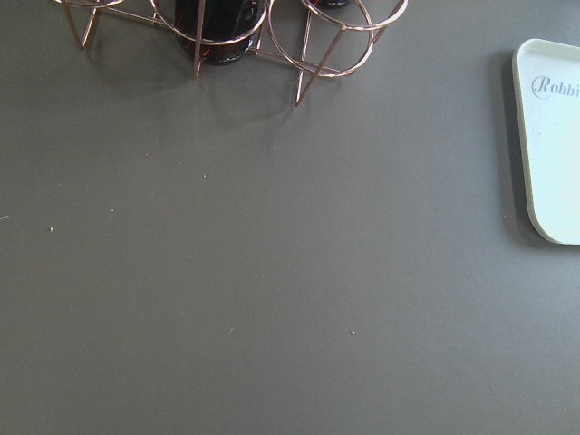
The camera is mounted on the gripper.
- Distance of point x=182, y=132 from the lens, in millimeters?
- 344 millimeters
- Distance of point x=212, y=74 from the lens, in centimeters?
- 36.0 centimeters
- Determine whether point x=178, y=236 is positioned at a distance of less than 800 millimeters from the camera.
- yes
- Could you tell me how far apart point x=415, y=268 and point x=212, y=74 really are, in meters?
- 0.245 meters
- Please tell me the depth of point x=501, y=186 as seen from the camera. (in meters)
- 0.416 meters
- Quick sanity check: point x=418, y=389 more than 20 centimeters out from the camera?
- yes
